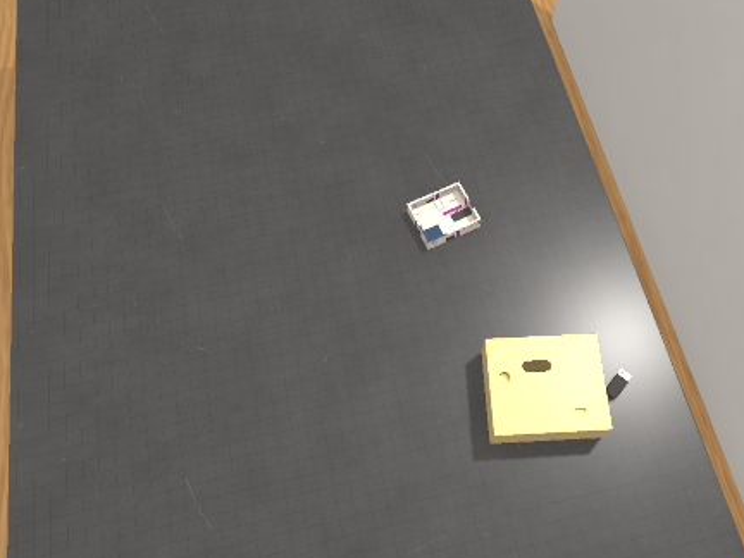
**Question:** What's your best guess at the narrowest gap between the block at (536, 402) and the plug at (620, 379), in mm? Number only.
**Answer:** 11

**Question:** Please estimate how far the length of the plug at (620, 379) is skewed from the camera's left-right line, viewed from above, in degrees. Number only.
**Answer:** 48

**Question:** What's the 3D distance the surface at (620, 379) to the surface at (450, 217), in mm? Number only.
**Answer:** 290

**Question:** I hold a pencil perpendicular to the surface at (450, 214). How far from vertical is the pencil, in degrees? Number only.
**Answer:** 0

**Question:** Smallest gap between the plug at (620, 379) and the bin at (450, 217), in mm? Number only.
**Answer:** 247

